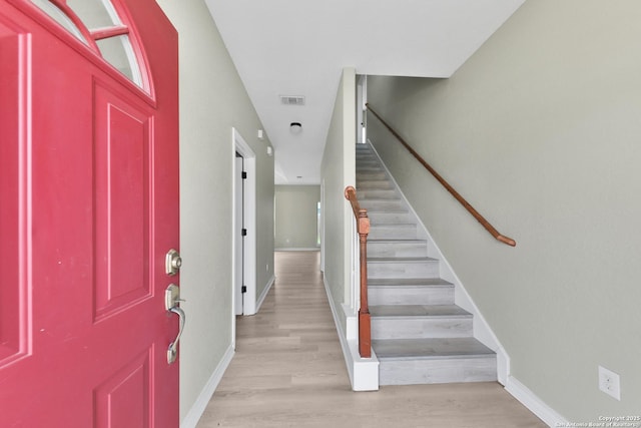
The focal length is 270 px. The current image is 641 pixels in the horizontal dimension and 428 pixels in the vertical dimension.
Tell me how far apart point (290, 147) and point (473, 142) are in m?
3.42

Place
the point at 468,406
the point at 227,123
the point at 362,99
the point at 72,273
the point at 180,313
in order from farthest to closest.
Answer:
the point at 362,99
the point at 227,123
the point at 468,406
the point at 180,313
the point at 72,273

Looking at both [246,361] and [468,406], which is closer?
[468,406]

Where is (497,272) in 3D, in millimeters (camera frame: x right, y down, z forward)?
(1279, 420, 1930)

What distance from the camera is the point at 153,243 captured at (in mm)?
874

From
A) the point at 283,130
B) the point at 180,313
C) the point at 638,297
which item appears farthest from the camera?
the point at 283,130

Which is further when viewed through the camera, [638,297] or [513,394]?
[513,394]

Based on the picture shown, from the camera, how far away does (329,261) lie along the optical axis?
4094mm

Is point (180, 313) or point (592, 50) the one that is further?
point (592, 50)

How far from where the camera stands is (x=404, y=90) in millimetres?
3637

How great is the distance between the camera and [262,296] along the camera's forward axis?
380 cm

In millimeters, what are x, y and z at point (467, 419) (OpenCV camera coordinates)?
(864, 1209, 1570)

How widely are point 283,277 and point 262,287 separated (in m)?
1.44

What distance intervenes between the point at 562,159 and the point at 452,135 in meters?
1.13

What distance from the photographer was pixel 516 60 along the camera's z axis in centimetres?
176

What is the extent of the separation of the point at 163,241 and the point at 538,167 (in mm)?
2004

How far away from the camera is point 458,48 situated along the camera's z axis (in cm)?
210

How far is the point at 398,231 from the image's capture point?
3.24m

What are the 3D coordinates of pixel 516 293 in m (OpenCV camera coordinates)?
(1.29, 0.52, 1.76)

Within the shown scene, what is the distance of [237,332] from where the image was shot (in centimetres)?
273

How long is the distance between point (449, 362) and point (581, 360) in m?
0.74

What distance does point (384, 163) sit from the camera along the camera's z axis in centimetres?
465

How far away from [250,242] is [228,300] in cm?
107
